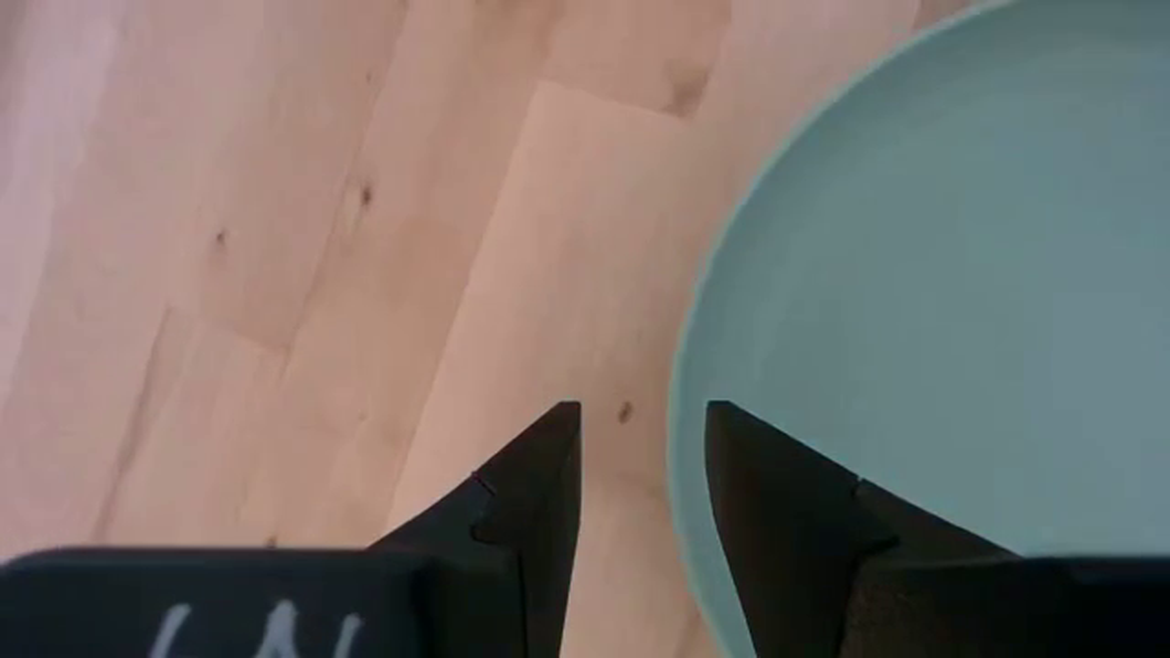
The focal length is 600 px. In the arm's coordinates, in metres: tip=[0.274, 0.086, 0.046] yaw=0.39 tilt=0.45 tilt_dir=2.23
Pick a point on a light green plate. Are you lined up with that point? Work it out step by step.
Light green plate: pixel (927, 322)
Where the gripper would land: (653, 419)
Offset right in the picture: about 0.071 m
Offset up in the picture: about 0.026 m
Picture right, in the arm's axes = (cos(yaw), sin(yaw)) = (cos(0.39), sin(0.39)) = (0.925, 0.380)
Picture up, in the arm's axes = (-sin(yaw), cos(yaw)) = (-0.380, 0.925)
Move = offset right * picture right + offset up * picture up = 0.071 * (0.925, 0.380) + 0.026 * (-0.380, 0.925) = (0.056, 0.051) m
Target = tip + move = (0.274, 0.086) + (0.056, 0.051) = (0.330, 0.137) m
Distance to move = sqrt(0.056^2 + 0.051^2) = 0.076 m
Lined up (within 0.02 m)? 0.076 >= 0.02, so no
